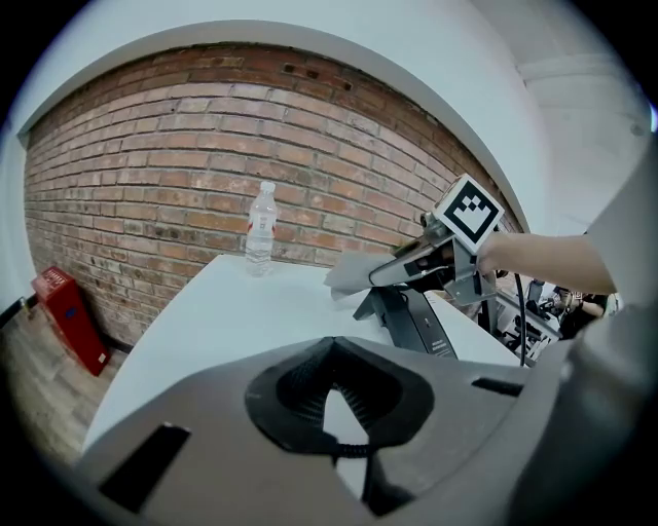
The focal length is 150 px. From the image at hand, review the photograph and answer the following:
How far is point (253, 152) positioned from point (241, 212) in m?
0.18

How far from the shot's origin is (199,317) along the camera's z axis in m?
0.20

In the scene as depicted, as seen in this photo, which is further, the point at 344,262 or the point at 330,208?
the point at 330,208

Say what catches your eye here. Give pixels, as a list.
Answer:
- coiled cord (344, 447)

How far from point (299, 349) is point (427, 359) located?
6.8 centimetres

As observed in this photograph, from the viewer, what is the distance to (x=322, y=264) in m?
0.55

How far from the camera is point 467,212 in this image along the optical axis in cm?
13.2

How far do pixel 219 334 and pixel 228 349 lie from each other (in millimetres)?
33

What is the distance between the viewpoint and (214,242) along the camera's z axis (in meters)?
0.42

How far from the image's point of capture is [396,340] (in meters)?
0.20

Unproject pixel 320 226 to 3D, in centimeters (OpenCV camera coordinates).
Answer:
(-3.4, -11.7, 49.7)

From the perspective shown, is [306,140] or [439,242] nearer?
[439,242]

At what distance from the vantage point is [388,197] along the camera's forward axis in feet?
1.70

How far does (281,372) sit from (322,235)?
474mm

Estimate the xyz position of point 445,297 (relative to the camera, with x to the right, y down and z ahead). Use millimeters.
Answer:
(728, 222, 843)

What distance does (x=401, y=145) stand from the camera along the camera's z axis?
0.46 metres

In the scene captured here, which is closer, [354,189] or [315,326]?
[315,326]

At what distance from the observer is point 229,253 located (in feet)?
1.47
